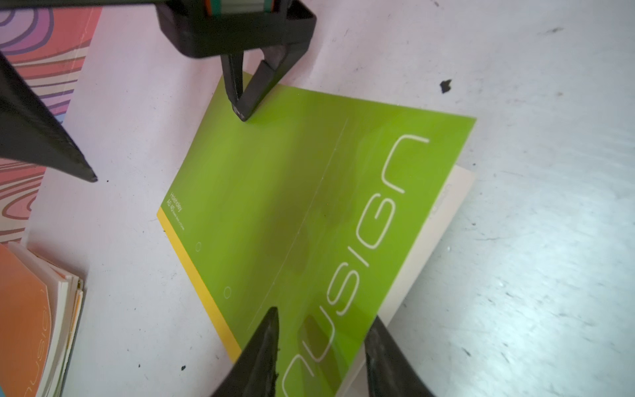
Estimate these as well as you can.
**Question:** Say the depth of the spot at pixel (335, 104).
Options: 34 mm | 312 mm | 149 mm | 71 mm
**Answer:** 149 mm

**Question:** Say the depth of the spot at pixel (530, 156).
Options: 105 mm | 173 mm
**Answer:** 105 mm

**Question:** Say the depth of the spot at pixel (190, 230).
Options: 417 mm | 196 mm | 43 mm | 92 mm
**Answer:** 196 mm

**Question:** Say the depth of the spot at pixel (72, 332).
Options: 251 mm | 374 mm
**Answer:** 251 mm

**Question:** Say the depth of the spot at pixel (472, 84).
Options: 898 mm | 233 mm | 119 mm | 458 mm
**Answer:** 119 mm

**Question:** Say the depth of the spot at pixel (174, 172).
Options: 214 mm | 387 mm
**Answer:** 214 mm

